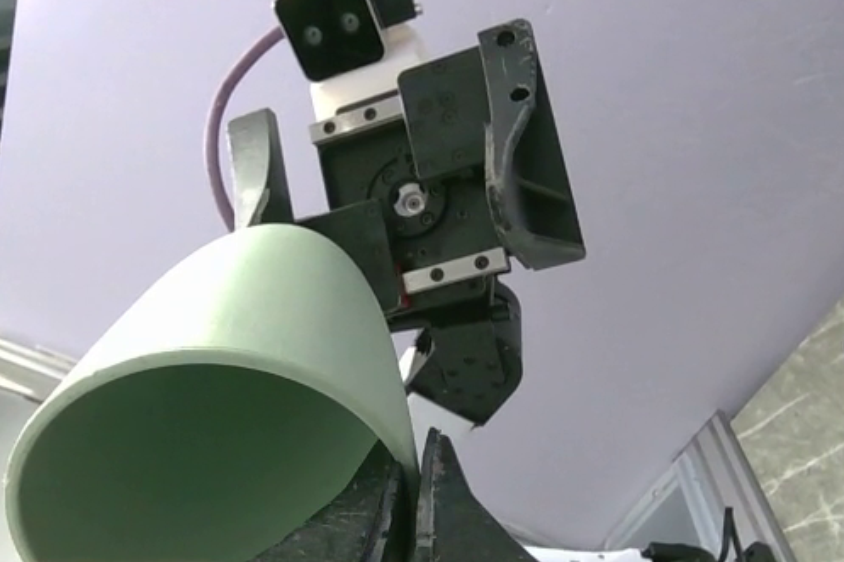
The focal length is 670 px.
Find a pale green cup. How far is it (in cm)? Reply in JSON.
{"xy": [230, 406], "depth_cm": 17.6}
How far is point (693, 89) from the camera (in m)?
0.617
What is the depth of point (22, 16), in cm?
62.5
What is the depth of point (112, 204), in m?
0.720
